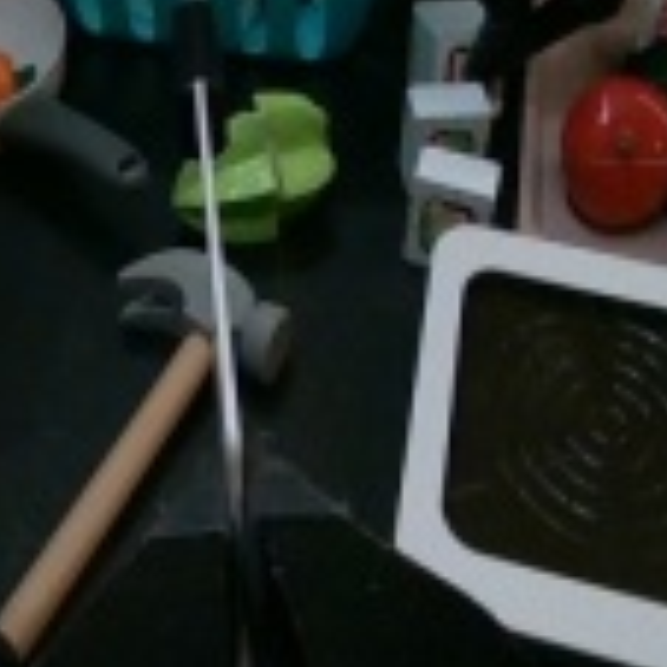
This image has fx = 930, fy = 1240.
The estimated depth of the hammer at (121, 486) from the camera is 0.37 m.
The camera is separated from the point at (386, 197) by 0.53 m.
Straight-line distance, the point at (103, 97) to the hammer at (121, 486): 0.25 m.
Given the point at (8, 557) and the point at (103, 97), the farther one from the lens is the point at (103, 97).
Relative to the camera, the point at (121, 363) sits at a depth of 0.44 m.
